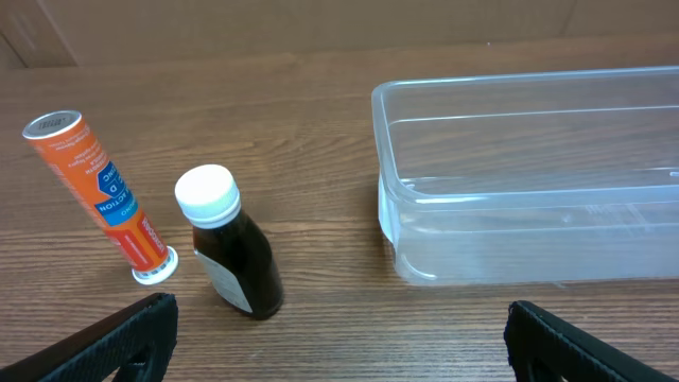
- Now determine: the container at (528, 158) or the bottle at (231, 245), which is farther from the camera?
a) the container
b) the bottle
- a)
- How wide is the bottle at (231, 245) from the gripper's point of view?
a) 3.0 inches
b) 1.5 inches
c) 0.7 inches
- b)
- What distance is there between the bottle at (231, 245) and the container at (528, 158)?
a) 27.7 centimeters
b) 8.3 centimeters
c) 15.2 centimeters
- a)
